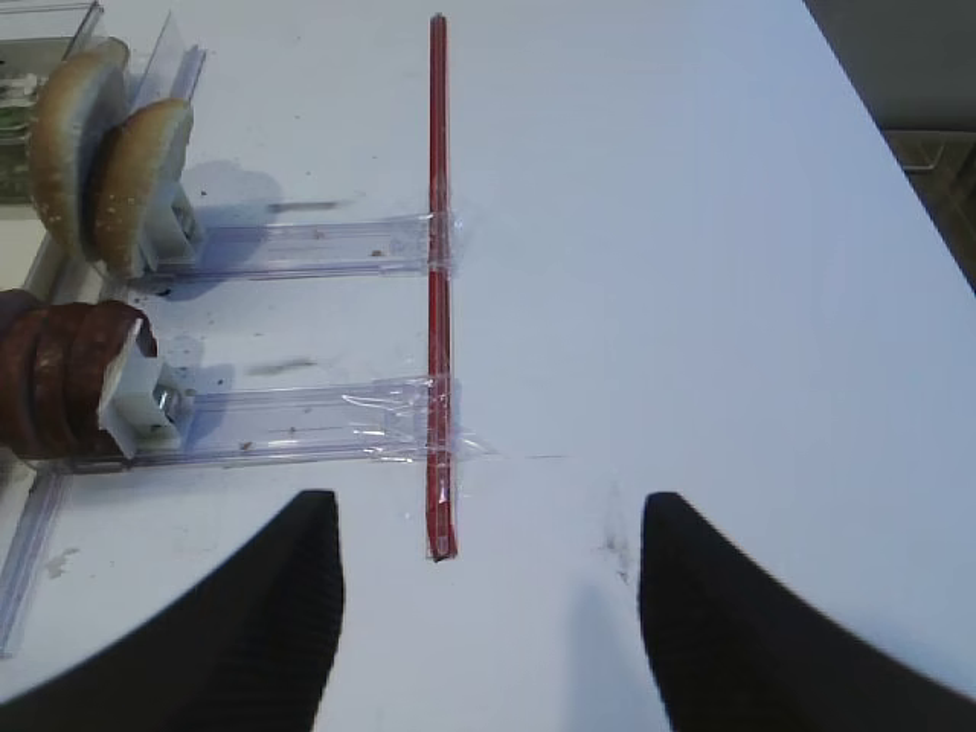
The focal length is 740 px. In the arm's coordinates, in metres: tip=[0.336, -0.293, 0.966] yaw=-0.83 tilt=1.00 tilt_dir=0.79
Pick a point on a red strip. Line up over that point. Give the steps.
Red strip: at (443, 540)
Where the gripper would land: (520, 729)
Gap right in the picture ≈ -0.030 m
Gap up in the picture ≈ 0.068 m
Picture right, in the arm's axes = (cos(yaw), sin(yaw)) = (cos(-0.83), sin(-0.83)) = (0.675, -0.738)
Picture up, in the arm's axes = (-sin(yaw), cos(yaw)) = (0.738, 0.675)
Move = gap right × picture right + gap up × picture up = -0.030 × (0.675, -0.738) + 0.068 × (0.738, 0.675) = (0.030, 0.068) m
Goal = tip + move = (0.336, -0.293) + (0.030, 0.068) = (0.366, -0.225) m
Length of the move = √(0.030² + 0.068²) = 0.074 m
Lined up to begin with (within 0.02 m)? 0.074 ≥ 0.02, so no
